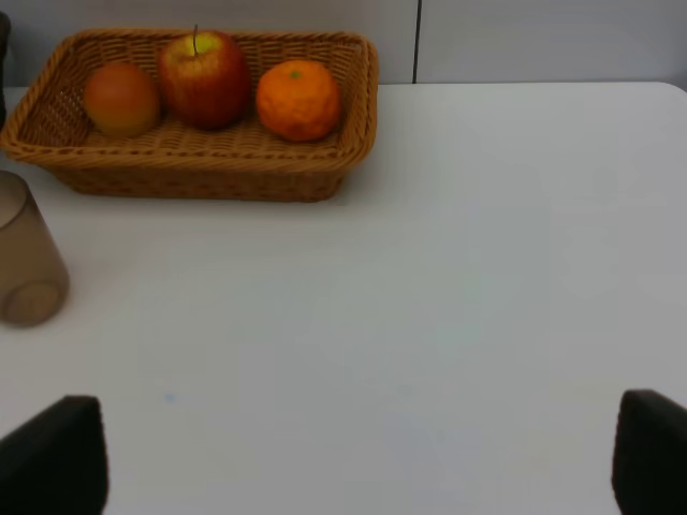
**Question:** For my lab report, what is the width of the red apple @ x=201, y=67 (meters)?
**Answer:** 0.079 m.

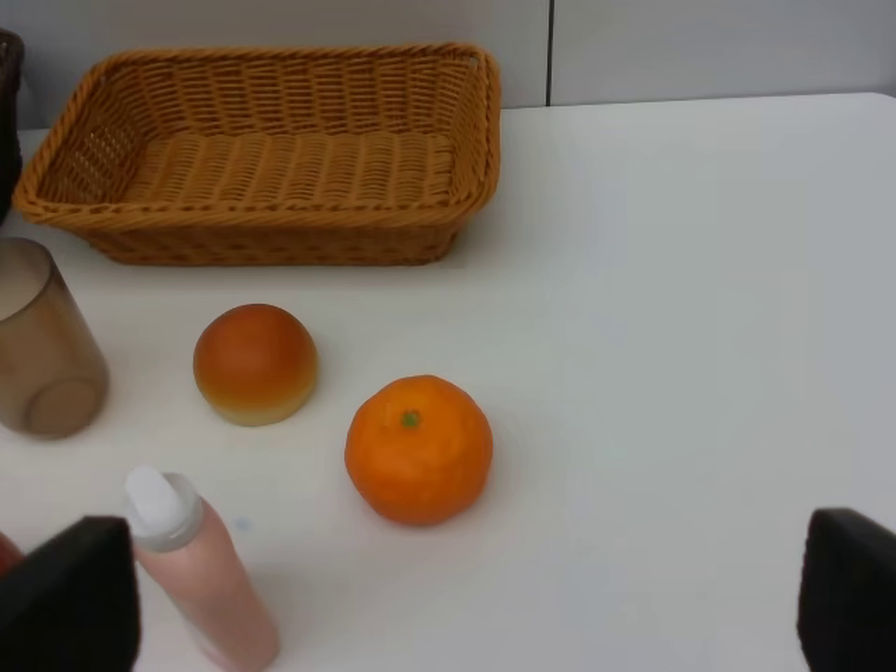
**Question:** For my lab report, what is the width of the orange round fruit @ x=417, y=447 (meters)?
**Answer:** 0.070 m.

